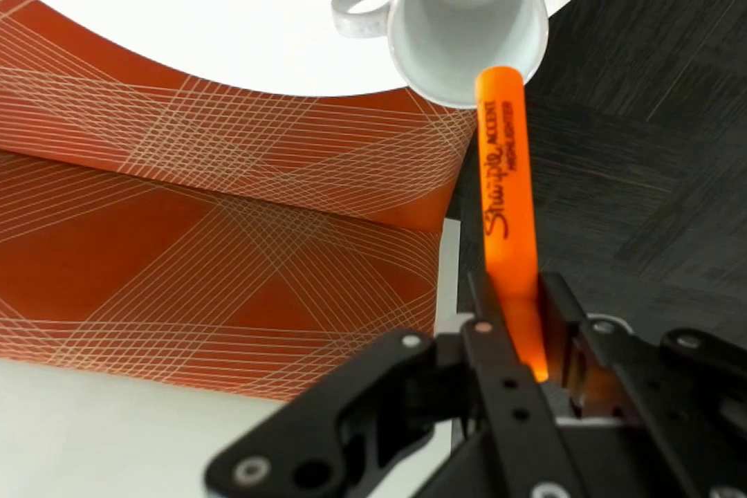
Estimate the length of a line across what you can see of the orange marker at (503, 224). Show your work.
Actual span ≈ 1.7 cm
Opposite edges: (483, 226), (534, 222)
Span in pixels = sqrt((534 - 483)^2 + (226 - 222)^2) = 51 px
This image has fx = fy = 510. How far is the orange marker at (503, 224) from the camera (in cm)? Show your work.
Depth = focal length * actual span / span in pixels = 510 * 1.7 / 51 = 17.0 cm
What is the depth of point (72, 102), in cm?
81.2
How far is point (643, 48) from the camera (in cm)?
117.1
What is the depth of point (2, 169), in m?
0.894
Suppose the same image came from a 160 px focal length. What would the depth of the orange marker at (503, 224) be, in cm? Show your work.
Depth = focal length * actual span / span in pixels = 160 * 1.7 / 51 = 5.3 cm
